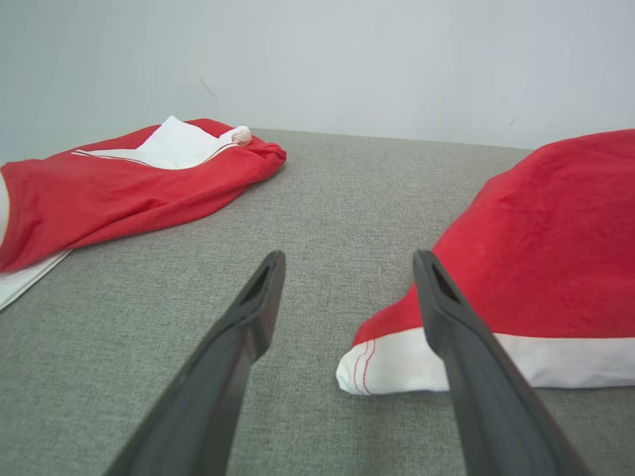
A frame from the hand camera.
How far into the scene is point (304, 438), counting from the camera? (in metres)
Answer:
0.139 m
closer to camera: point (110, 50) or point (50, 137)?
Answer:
point (110, 50)
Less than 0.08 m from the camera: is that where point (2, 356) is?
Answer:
no
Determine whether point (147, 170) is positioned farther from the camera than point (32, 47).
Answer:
no
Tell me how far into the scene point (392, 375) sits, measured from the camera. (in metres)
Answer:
0.135 m
